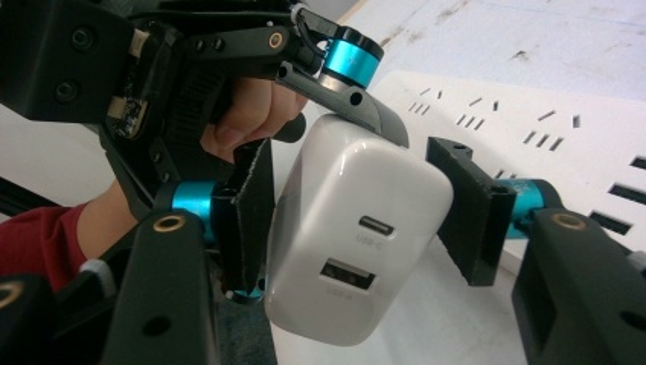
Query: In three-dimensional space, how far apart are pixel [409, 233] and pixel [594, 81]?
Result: 19.0 cm.
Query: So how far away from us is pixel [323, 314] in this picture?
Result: 8.5 cm.
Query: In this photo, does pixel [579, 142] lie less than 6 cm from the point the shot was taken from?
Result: No.
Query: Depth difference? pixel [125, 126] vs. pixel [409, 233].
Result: 5.8 cm.
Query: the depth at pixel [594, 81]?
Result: 19.0 cm.
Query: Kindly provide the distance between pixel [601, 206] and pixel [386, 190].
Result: 10.6 cm.
